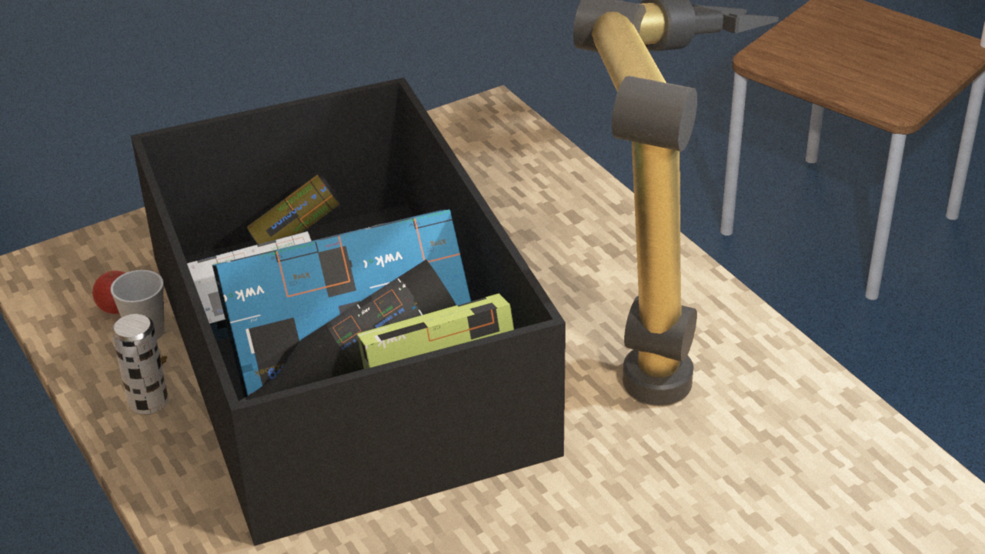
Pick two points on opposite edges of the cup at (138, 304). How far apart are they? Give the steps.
Real size ≈ 6.1 cm
Edge pixels: (117, 305), (163, 304)
Size in the image = √((163 − 117)² + (305 − 304)²) = 46 px
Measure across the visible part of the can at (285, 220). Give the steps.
Real size ≈ 13.4 cm
Edge pixels: (255, 243), (331, 187)
Size in the image = √((331 − 255)² + (243 − 187)²) = 94 px
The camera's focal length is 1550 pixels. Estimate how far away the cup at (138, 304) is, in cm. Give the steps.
Depth = focal length × real size / size in the image = 1550 × 6.1 / 46 = 205.5 cm
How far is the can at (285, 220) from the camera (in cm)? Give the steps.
Depth = focal length × real size / size in the image = 1550 × 13.4 / 94 = 221.0 cm
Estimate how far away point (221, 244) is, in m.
2.299
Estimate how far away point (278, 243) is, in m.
2.145
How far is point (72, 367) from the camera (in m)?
2.104
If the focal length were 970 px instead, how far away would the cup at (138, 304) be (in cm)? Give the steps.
Depth = focal length × real size / size in the image = 970 × 6.1 / 46 = 128.6 cm
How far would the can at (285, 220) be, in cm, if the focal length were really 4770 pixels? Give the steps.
Depth = focal length × real size / size in the image = 4770 × 13.4 / 94 = 680.0 cm
